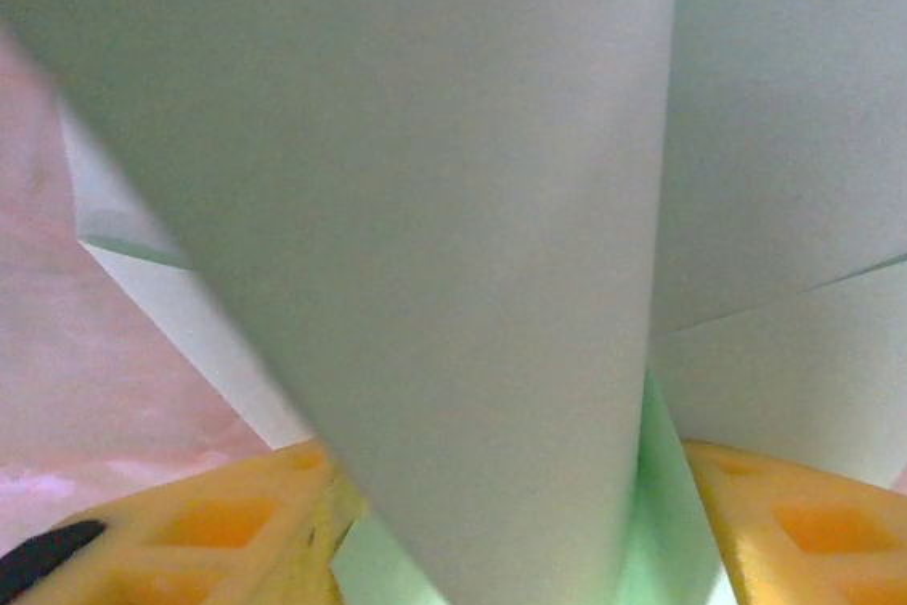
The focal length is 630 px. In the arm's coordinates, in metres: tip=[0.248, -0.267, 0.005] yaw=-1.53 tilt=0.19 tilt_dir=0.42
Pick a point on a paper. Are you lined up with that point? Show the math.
Paper: pixel (370, 66)
Where the gripper would land: (521, 424)
Offset right in the picture ≈ -0.017 m
Offset up in the picture ≈ 0.054 m
Picture right, in the arm's axes = (cos(yaw), sin(yaw)) = (cos(-1.53), sin(-1.53)) = (0.041, -0.999)
Picture up, in the arm's axes = (-sin(yaw), cos(yaw)) = (0.999, 0.041)
Move = offset right · picture right + offset up · picture up = -0.017 · (0.041, -0.999) + 0.054 · (0.999, 0.041) = (0.053, 0.019) m
Goal = tip + move = (0.248, -0.267) + (0.053, 0.019) = (0.301, -0.248) m
Distance to move = √(0.053² + 0.019²) = 0.056 m
Lined up (within 0.02 m)? 0.056 ≥ 0.02, so no
